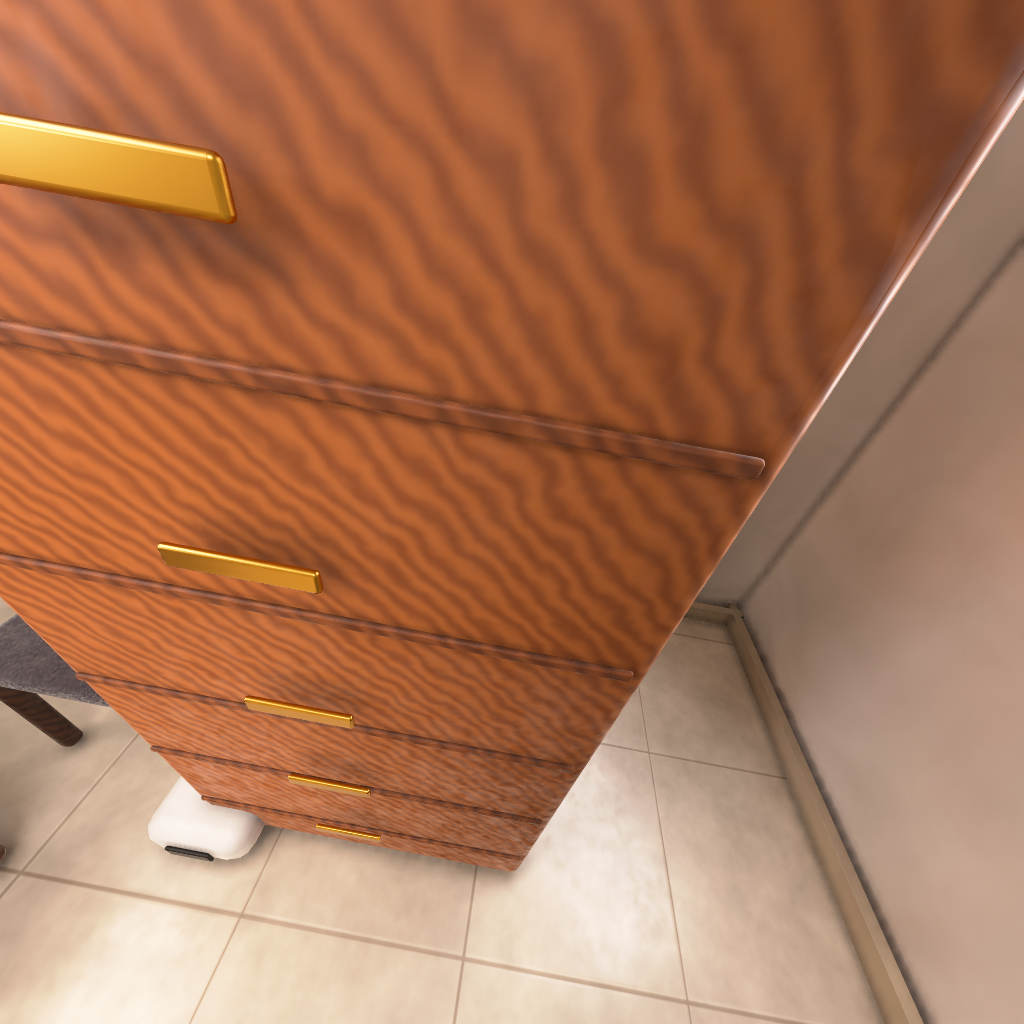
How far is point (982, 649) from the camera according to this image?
1.013 metres

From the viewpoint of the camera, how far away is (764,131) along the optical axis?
0.628 ft

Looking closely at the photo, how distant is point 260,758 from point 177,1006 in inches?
26.92

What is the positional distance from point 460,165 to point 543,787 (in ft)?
2.895

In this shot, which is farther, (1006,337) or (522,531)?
(1006,337)

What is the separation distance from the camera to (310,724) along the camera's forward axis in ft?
2.225

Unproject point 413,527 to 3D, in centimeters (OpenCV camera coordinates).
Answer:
(-9.6, 1.5, 37.5)

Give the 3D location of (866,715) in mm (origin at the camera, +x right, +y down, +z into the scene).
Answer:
(1186, 681, 1283)

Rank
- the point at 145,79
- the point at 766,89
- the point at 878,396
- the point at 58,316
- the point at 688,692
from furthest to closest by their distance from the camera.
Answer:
the point at 688,692 → the point at 878,396 → the point at 58,316 → the point at 145,79 → the point at 766,89

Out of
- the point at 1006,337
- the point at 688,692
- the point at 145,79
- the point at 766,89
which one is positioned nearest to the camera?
the point at 766,89

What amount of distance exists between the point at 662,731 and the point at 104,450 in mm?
1825

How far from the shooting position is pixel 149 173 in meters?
0.194

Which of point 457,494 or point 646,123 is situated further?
point 457,494

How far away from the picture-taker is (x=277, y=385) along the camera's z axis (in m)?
0.294

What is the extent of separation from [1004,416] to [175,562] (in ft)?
6.066

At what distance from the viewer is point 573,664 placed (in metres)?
0.468

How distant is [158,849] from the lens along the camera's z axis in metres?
1.092

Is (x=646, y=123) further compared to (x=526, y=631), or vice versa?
(x=526, y=631)

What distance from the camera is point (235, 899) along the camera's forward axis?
1.038 metres

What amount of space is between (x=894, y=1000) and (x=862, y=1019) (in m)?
0.100

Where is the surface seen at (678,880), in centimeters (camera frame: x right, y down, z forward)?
(52.0, 115.2, 119.9)

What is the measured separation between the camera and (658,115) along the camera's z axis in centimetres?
19.2

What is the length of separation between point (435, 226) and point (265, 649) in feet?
1.870
